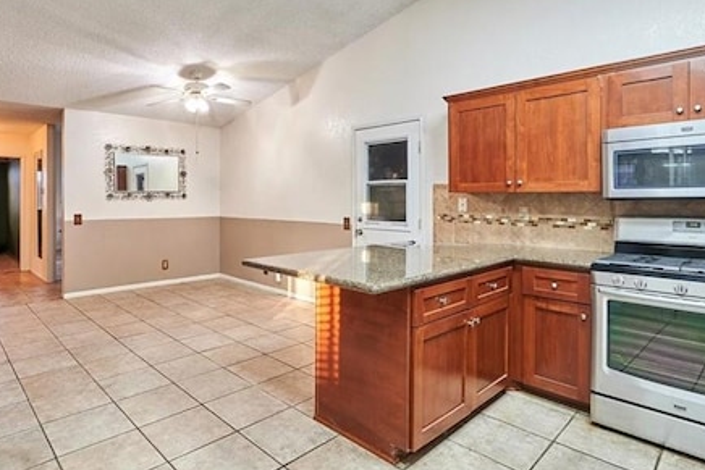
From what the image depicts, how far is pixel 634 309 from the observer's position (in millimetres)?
2579

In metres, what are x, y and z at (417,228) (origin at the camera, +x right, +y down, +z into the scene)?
(0.56, -0.07, 4.16)

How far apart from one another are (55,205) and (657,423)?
6.65 m

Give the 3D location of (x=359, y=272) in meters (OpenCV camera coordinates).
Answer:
(0.02, 0.17, 2.20)

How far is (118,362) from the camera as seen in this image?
334 cm

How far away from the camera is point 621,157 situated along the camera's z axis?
2844 millimetres

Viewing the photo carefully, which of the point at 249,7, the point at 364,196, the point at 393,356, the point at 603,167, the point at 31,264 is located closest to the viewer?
the point at 393,356

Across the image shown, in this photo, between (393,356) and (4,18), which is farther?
(4,18)

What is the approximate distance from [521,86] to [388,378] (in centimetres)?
216

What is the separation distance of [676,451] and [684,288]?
807 mm

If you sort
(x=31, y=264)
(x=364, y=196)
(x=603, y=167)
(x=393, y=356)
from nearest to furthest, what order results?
(x=393, y=356) < (x=603, y=167) < (x=364, y=196) < (x=31, y=264)

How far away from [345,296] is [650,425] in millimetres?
1645

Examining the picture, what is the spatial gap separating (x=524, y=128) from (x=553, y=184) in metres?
0.43

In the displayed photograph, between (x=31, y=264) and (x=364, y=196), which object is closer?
(x=364, y=196)

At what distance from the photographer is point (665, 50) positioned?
2.99m

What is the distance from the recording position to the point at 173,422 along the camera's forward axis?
2.53 meters

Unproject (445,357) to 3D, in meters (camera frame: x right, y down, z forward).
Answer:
(0.46, 0.62, 2.45)

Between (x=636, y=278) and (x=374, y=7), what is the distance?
295 cm

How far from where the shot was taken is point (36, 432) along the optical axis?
92.3 inches

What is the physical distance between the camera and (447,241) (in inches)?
157

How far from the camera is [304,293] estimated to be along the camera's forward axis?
5.37m

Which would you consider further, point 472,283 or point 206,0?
point 206,0

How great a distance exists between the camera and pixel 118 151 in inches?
216
